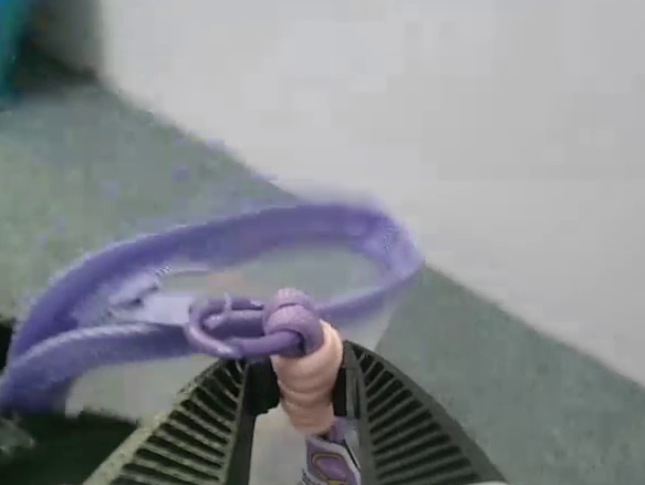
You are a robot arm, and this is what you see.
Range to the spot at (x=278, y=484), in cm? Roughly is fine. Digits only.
30
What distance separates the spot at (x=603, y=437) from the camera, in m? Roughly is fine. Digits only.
0.39
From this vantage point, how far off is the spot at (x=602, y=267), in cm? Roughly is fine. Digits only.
41
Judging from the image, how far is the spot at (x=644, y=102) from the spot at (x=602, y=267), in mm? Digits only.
137
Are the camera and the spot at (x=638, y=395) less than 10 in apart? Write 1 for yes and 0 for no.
0
